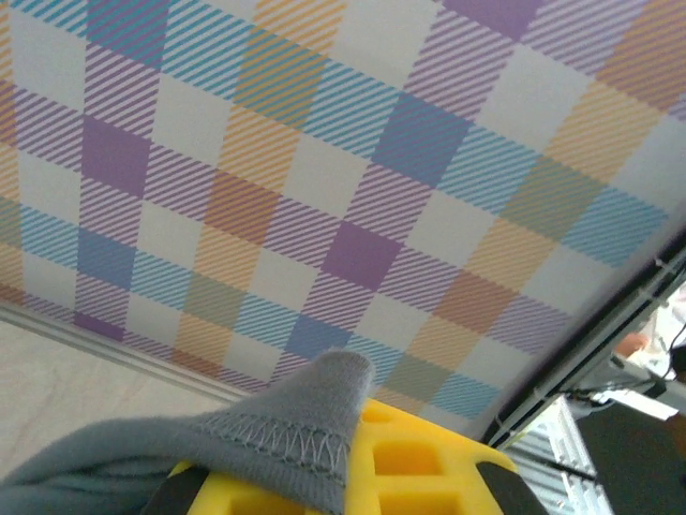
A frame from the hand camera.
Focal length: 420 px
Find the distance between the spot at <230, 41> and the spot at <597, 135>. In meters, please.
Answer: about 0.412 m
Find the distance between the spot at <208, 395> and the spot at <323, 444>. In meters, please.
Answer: about 0.668 m
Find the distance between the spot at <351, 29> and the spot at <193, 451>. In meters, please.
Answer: about 0.453 m
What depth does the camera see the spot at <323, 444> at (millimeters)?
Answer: about 68 mm
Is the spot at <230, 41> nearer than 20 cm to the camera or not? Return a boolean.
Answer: false
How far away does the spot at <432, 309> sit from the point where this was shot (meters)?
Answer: about 0.610 m
